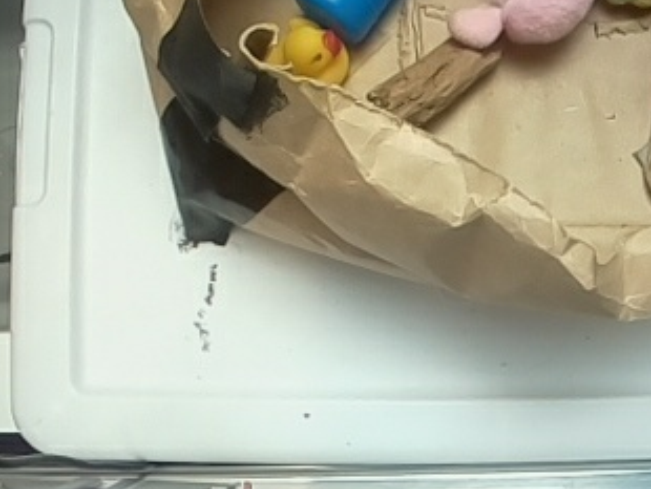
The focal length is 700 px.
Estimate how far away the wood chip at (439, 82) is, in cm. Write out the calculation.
Physical span ≈ 2.2 cm
Edge pixels: (423, 58), (453, 103)
Apparent span = √((453 - 423)² + (103 - 58)²) = 54 px
Depth = focal length · physical span / apparent span = 700 · 2.2 / 54 = 28.5 cm
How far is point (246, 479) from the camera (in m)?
0.281
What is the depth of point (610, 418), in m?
0.281
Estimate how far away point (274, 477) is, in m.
0.282
